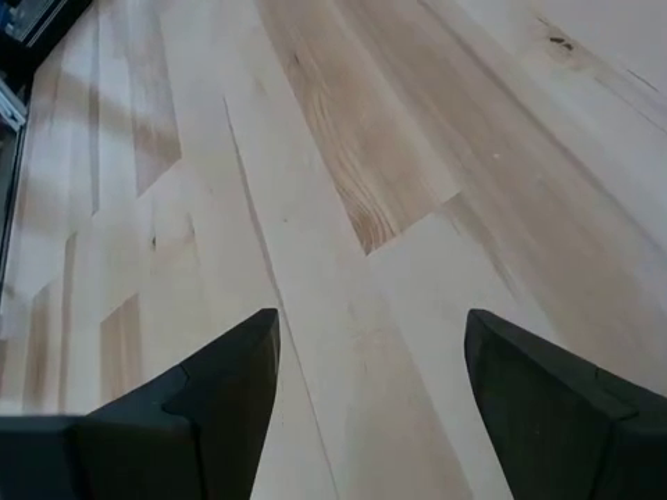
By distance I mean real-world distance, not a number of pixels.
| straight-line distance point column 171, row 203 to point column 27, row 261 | 19.8 cm |
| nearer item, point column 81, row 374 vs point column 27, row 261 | point column 81, row 374 |
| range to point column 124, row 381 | 24.4 cm |
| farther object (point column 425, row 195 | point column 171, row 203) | point column 171, row 203 |
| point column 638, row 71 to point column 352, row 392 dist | 14.5 cm |
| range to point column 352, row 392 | 16.3 cm |
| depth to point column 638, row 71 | 14.6 cm |
